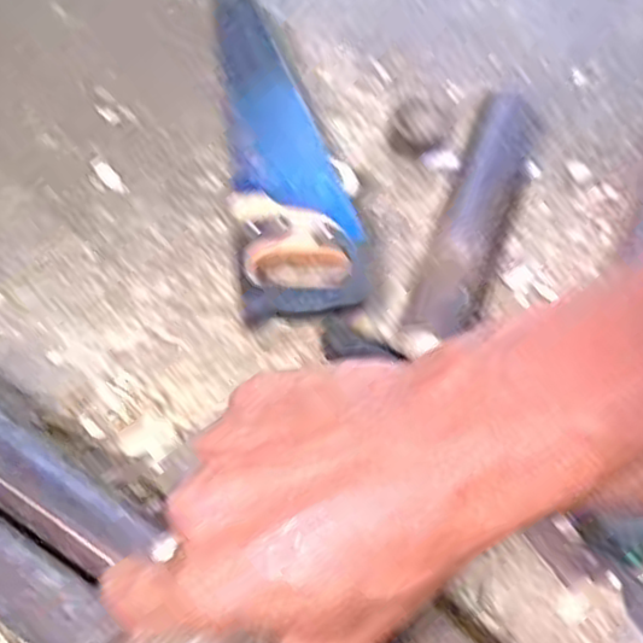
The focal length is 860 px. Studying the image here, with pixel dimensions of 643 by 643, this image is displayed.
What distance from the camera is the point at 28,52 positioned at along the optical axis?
0.919 metres

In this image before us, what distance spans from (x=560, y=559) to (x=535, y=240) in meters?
0.326

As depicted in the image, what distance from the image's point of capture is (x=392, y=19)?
0.977 m

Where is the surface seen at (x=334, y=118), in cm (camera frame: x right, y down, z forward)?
(1.5, -20.0, 90.2)

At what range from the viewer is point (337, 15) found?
3.199 ft

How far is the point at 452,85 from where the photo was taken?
0.933 metres

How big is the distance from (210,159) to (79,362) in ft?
0.808

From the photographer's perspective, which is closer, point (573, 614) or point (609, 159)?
point (573, 614)

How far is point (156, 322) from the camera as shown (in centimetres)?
76.3

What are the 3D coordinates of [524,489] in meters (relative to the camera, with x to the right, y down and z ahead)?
(0.055, 0.045, 0.224)

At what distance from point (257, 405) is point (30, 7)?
811 millimetres

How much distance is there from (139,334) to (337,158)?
10.41 inches

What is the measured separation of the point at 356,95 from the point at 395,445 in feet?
2.402

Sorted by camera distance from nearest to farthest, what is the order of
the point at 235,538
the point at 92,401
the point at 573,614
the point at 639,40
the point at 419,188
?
1. the point at 235,538
2. the point at 573,614
3. the point at 92,401
4. the point at 419,188
5. the point at 639,40

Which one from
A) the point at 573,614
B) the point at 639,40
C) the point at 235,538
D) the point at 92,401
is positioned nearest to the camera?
the point at 235,538

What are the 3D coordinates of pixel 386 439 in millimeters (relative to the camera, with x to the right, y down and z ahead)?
(18, 33, 238)

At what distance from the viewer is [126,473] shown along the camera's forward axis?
682 millimetres

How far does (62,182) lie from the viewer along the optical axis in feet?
2.741

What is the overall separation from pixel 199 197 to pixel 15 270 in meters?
0.179

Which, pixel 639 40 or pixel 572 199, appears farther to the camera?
pixel 639 40

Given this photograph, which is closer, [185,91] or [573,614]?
[573,614]

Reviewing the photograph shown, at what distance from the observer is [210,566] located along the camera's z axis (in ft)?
0.811

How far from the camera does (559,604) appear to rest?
0.645m
